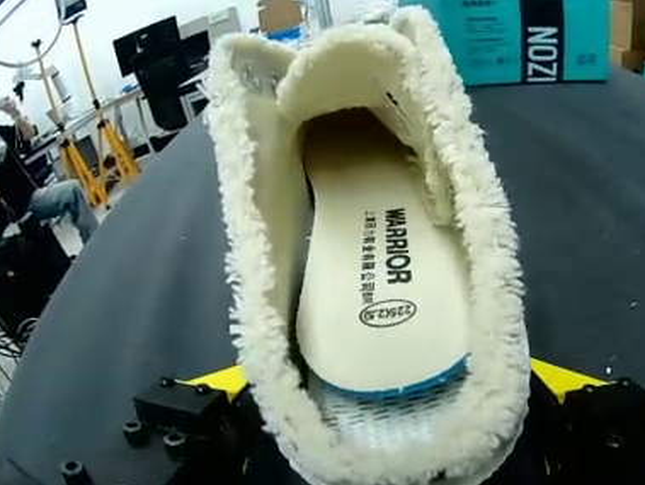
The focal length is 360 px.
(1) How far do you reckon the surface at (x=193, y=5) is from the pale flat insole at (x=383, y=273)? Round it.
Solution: Approx. 148 inches.
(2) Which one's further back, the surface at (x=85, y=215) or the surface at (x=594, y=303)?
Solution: The surface at (x=85, y=215).
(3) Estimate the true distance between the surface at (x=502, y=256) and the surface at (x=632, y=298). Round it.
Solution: Approx. 4 inches.
